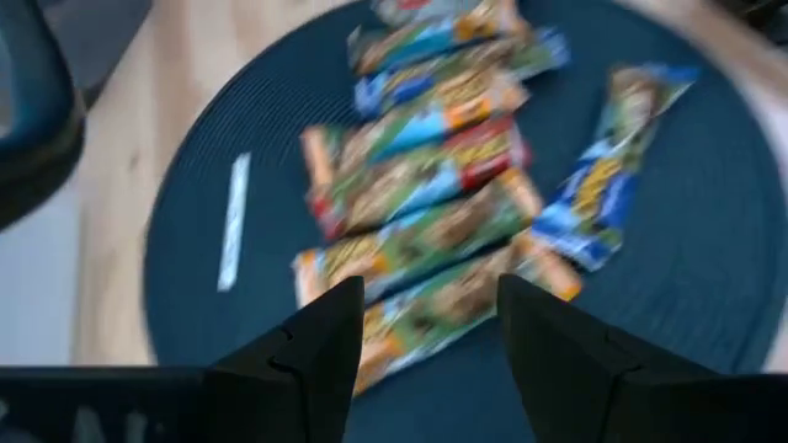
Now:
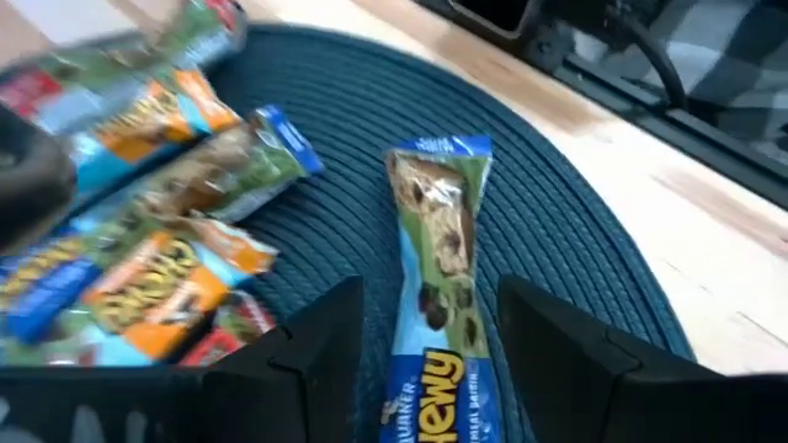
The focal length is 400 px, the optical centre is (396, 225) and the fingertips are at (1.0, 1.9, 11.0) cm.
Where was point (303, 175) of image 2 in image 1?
[557, 66]
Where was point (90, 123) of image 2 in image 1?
[451, 13]
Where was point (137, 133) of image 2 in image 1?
[470, 25]
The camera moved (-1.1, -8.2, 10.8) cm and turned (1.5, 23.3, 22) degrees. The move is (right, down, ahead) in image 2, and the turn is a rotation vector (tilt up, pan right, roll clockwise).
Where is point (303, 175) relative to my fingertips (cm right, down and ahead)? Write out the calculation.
Same point in image 1: (557, 66)
Lens distortion: small
With the camera's turn undone = (557, 66) rotated by (-1.5, -23.3, -22) degrees = (325, 69)
Parallax in y = 69 − 175 = -106 px
Pixels from centre = 69 − 225 = -156 px
Depth = (focal length × move down − pixels from centre × move ahead) ÷ parallax = (400 × (-8.2) − (-156) × 10.8) ÷ (-106) = (-3280 − (-1684.8)) ÷ (-106) = -1595.2 ÷ (-106) = 15.0 cm
Right of the camera = (x − centre x) × depth ÷ focal length = (303 − 396) × 15.0 ÷ 400 = -3.5 cm
Down from the camera = (y − centre y) × depth ÷ focal length = (175 − 225) × 15.0 ÷ 400 = -1.9 cm
From the fingertips = (right, down, depth) − fingertips = (-3.5, -1.9, 15.0) − (1.0, 1.9, 11.0) = (-4.5, -3.8, 4.0) cm
Would closing now pinch that exact spot? no
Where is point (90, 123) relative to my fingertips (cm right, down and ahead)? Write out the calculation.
Same point in image 1: (451, 13)
Lens distortion: small
With the camera's turn undone = (451, 13) rotated by (-1.5, -23.3, -22) degrees = (201, 39)
Parallax in x = 201 − 90 = 111 px
Pixels from centre = 201 − 396 = -195 px
Depth = (focal length × move right − pixels from centre × move ahead) ÷ parallax = (400 × (-1.1) − (-195) × 10.8) ÷ 111 = (-440 − (-2106)) ÷ 111 = 1666 ÷ 111 = 15.0 cm
Right of the camera ≈ -11.7 cm
Down from the camera ≈ -3.9 cm
From the fingertips = (right, down, depth) − fingertips = (-11.7, -3.9, 15.0) − (1.0, 1.9, 11.0) = (-12.7, -5.8, 4.0) cm
Would closing now pinch that exact spot? no
